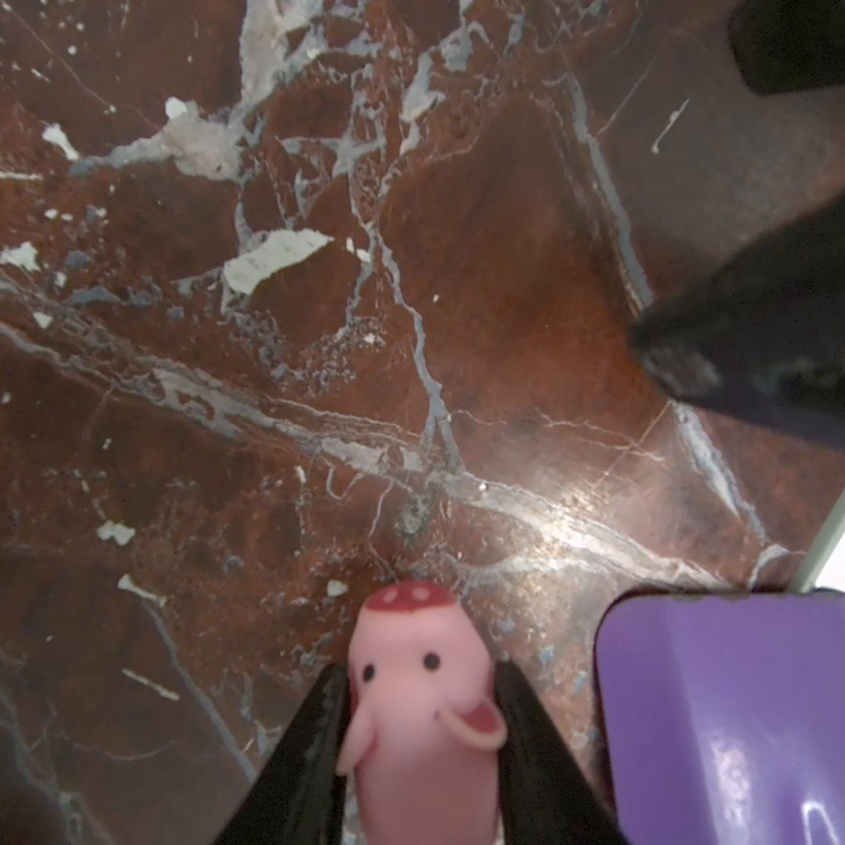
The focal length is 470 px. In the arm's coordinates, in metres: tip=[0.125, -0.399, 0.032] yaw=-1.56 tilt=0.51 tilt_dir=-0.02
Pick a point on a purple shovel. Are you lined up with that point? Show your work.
Purple shovel: at (736, 731)
Going straight down, the gripper lands at: (418, 694)
Offset right in the image ≈ 0.071 m
Offset up in the image ≈ -0.013 m
Image right, in the arm's axes = (cos(yaw), sin(yaw)) = (cos(-1.56), sin(-1.56)) = (0.011, -1.000)
Image up, in the arm's axes = (-sin(yaw), cos(yaw)) = (1.000, 0.011)
Move = offset right × image right + offset up × image up = 0.071 × (0.011, -1.000) + (-0.013) × (1.000, 0.011) = (-0.012, -0.071) m
Target = tip + move = (0.125, -0.399) + (-0.012, -0.071) = (0.113, -0.470) m
Distance to move = √((-0.012)² + (-0.071)²) = 0.072 m
Lined up (within 0.02 m)? 0.072 ≥ 0.02, so no
